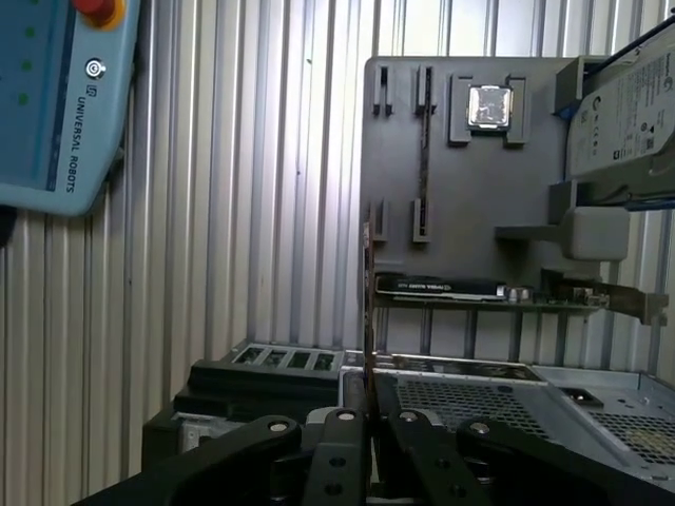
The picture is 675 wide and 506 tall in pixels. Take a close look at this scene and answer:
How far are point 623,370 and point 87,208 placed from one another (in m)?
0.484

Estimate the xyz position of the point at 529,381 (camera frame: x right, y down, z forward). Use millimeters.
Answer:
(145, 93, 312)

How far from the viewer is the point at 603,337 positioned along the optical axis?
36.1cm

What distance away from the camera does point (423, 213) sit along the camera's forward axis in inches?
13.37

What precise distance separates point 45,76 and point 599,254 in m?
0.430

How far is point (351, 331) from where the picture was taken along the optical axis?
0.373 meters

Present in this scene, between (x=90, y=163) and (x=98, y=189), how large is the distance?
21 millimetres

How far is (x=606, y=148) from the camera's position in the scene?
288mm

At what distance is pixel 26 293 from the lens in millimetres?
395

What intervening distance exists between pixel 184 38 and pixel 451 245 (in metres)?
0.300

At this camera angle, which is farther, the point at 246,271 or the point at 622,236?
the point at 246,271

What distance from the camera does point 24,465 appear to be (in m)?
0.405

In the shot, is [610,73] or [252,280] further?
[252,280]

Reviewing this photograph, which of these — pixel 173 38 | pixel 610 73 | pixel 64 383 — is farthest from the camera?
pixel 64 383

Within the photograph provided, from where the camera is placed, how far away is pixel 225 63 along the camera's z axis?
36.9 centimetres

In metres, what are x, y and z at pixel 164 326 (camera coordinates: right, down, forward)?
(-0.162, 0.064, 0.386)

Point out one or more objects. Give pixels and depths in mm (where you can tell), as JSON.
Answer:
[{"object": "pale blue plastic pendant", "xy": [53, 95], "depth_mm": 345}, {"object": "ram", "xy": [369, 306]}, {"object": "silver hard drive", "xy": [629, 105], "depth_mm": 267}, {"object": "broader green circuit card", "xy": [547, 299], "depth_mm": 289}]

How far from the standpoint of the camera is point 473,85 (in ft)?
1.110
